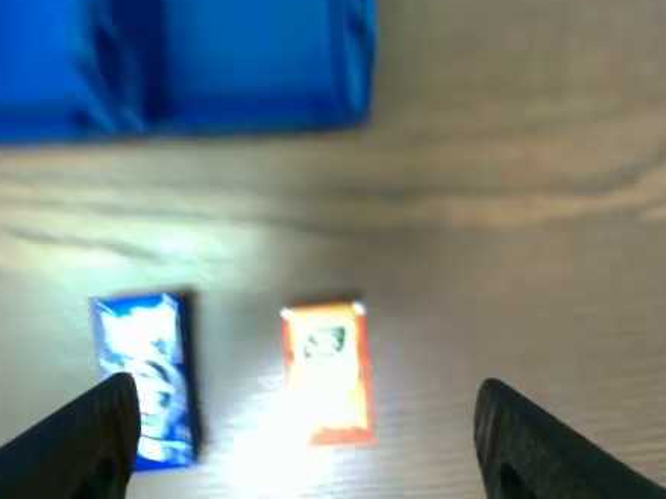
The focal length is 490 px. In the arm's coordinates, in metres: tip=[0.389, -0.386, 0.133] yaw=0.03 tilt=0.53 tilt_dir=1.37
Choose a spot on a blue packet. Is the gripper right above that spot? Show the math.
Blue packet: pixel (143, 329)
Where the gripper would land: (275, 319)
Error right in the picture: about -0.055 m
Error up in the picture: about -0.002 m
Picture right, in the arm's axes = (cos(yaw), sin(yaw)) = (cos(0.03), sin(0.03)) = (1.000, 0.030)
Picture up, in the arm's axes = (-sin(yaw), cos(yaw)) = (-0.030, 1.000)
Move = error right * picture right + error up * picture up = -0.055 * (1.000, 0.030) + (-0.002) * (-0.030, 1.000) = (-0.055, -0.004) m
Target = tip + move = (0.389, -0.386) + (-0.055, -0.004) = (0.334, -0.390) m
Length of the move = sqrt((-0.055)^2 + (-0.004)^2) = 0.055 m
Lined up (within 0.02 m)? 0.055 >= 0.02, so no
